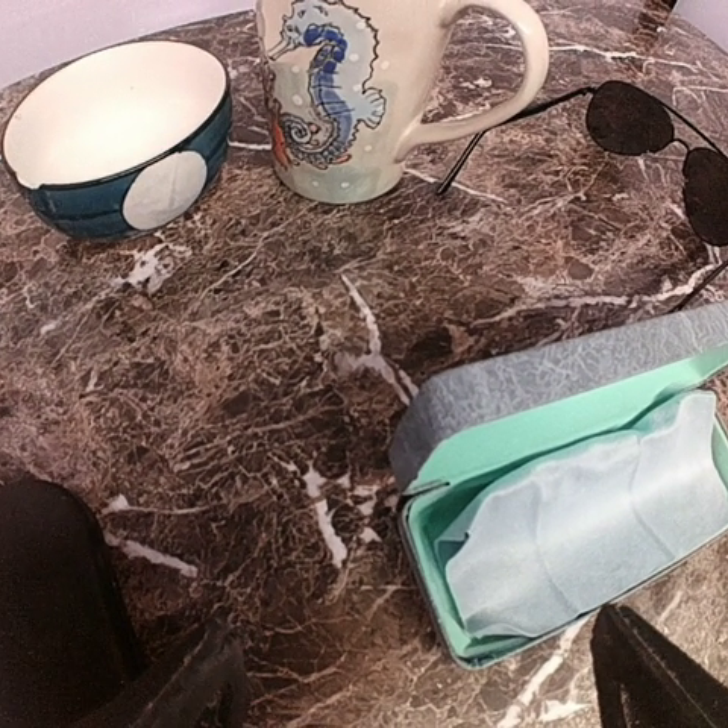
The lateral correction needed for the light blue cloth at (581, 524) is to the right.
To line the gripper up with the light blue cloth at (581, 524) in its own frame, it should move 67 mm right and 51 mm down.
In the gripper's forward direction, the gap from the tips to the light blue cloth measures 91 mm.
